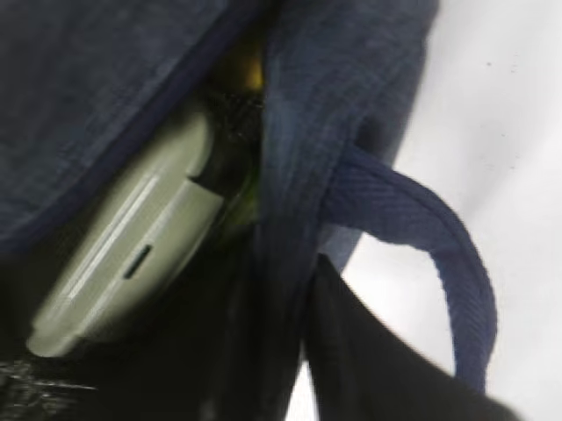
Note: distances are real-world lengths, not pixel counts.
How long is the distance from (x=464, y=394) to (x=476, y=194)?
8.89 inches

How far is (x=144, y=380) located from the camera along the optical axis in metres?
0.066

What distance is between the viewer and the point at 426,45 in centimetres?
25.4

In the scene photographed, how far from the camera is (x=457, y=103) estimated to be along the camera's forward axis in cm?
25.9

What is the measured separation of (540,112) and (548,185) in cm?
4.4

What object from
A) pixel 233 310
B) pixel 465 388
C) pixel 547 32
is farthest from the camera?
pixel 547 32

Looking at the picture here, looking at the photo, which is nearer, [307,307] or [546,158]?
[307,307]

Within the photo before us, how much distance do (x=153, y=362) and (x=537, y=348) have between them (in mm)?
283

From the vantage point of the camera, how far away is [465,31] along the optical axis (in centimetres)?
25.4

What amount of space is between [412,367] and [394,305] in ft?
0.717

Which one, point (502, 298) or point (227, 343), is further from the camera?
point (502, 298)

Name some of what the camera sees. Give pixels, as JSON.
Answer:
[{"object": "lunch box", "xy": [124, 264]}]

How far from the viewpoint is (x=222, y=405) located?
0.065m

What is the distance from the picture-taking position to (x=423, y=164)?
0.265 m

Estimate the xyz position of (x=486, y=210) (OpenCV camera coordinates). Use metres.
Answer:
(0.125, 0.010, 0.266)

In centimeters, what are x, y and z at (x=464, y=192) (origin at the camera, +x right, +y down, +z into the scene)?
(11.1, -0.1, 26.6)

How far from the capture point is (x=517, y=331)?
0.275 meters

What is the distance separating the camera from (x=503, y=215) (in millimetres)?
266
